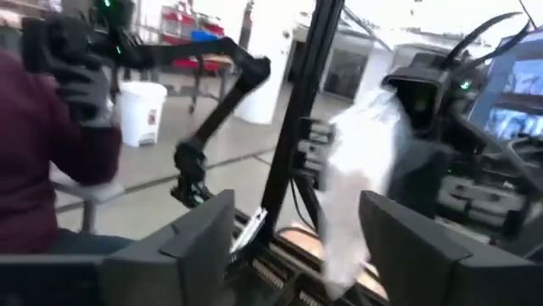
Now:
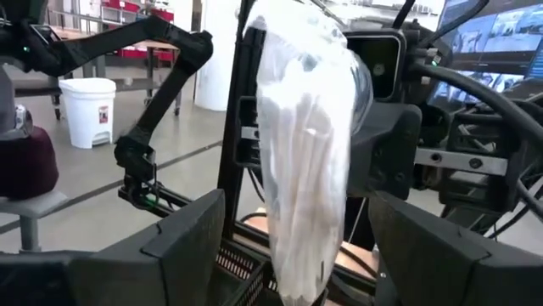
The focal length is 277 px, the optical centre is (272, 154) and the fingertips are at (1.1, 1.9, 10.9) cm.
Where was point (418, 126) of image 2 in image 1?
[446, 164]
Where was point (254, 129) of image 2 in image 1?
[309, 144]
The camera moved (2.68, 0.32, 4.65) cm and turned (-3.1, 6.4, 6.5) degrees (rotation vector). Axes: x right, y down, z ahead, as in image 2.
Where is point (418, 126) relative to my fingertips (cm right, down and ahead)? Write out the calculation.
In image 1: (446, 164)
Lens distortion: too large to triangulate
Depth by eye ≈ 15.8 cm
Right of the camera = (x - centre x) × depth / focal length = (418 - 272) × 15.8 / 277 = 8.3 cm
Down from the camera = (y - centre y) × depth / focal length = (126 - 154) × 15.8 / 277 = -1.6 cm
Offset = (right, down, depth) - fingertips = (8.3, -1.6, 15.8) - (1.1, 1.9, 10.9) = (7.2, -3.5, 4.9) cm
Between the fingers? no
